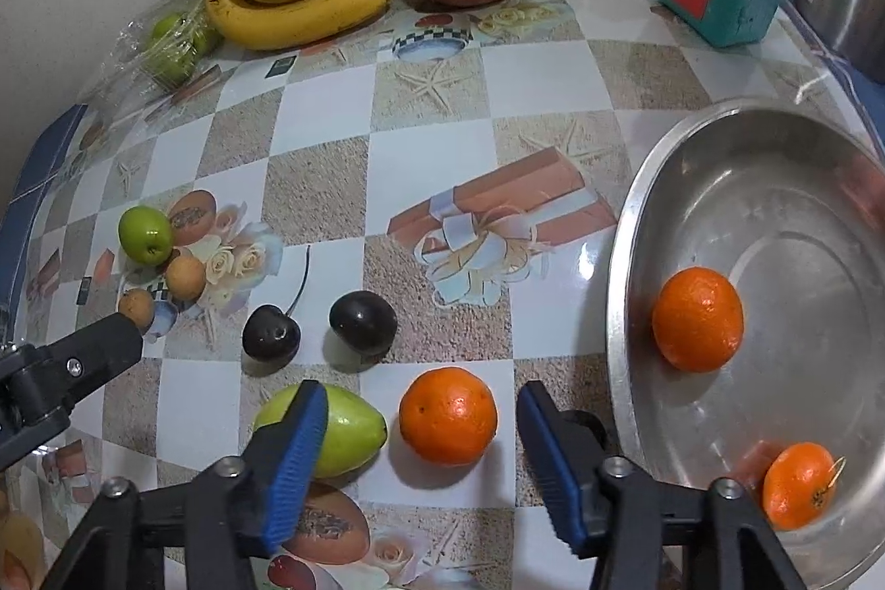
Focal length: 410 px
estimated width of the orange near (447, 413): 3 cm
